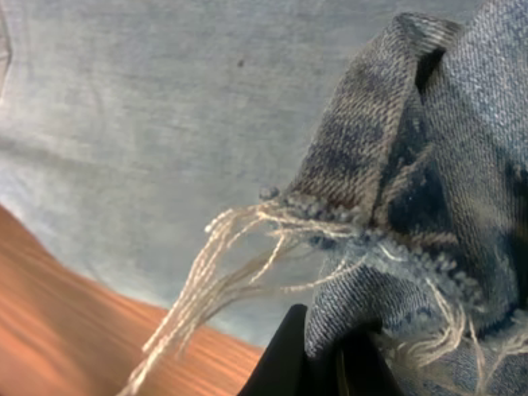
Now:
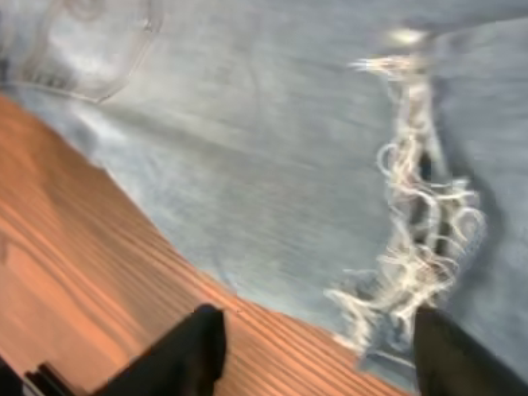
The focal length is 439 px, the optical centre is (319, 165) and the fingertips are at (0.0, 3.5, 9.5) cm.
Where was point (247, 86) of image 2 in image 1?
[91, 104]
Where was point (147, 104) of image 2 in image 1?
[13, 128]
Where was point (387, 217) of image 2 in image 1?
[209, 209]
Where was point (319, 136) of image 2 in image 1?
[152, 143]
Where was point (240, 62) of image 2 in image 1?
[84, 83]
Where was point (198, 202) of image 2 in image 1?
[64, 214]
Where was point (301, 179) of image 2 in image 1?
[140, 183]
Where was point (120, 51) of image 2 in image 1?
out of view
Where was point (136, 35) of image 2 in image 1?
out of view
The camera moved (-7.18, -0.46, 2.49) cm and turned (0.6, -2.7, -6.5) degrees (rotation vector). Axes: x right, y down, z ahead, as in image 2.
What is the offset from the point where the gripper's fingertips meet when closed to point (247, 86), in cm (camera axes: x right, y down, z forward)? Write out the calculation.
Same point in image 1: (91, 104)
Lens distortion: small
Without the rotation = (91, 104) rotated by (-0.6, 2.7, 6.5) degrees = (125, 86)
Parallax in x = 125 - 247 = -122 px
Pixels from centre = 125 - 319 = -194 px
Depth = (focal length * move right - pixels from centre * move ahead) / parallax = (439 * (-7.18) - (-194) * 2.49) / (-122) = (-3152.02 - (-483.06)) / (-122) = -2668.96 / (-122) = 21.9 cm
Right of the camera = (x - centre x) * depth / focal length = (247 - 319) * 21.9 / 439 = -3.6 cm
Down from the camera = (y - centre y) * depth / focal length = (86 - 165) * 21.9 / 439 = -3.9 cm
Offset = (right, down, depth) - fingertips = (-3.6, -3.9, 21.9) - (0.0, 3.5, 9.5) = (-3.6, -7.4, 12.4) cm
Between the fingers? no
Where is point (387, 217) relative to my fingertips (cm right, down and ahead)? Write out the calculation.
Same point in image 1: (209, 209)
Lens distortion: small
Without the rotation = (209, 209) rotated by (-0.6, 2.7, 6.5) degrees = (226, 202)
Parallax in x = 226 - 387 = -161 px
Pixels from centre = 226 - 319 = -93 px
Depth = (focal length * move right - pixels from centre * move ahead) / parallax = (439 * (-7.18) - (-93) * 2.49) / (-161) = (-3152.02 - (-231.57)) / (-161) = -2920.45 / (-161) = 18.1 cm
Right of the camera = (x - centre x) * depth / focal length = (387 - 319) * 18.1 / 439 = 2.8 cm
Down from the camera = (y - centre y) * depth / focal length = (217 - 165) * 18.1 / 439 = 2.1 cm
Offset = (right, down, depth) - fingertips = (2.8, 2.1, 18.1) - (0.0, 3.5, 9.5) = (2.8, -1.4, 8.6) cm
Between the fingers? no
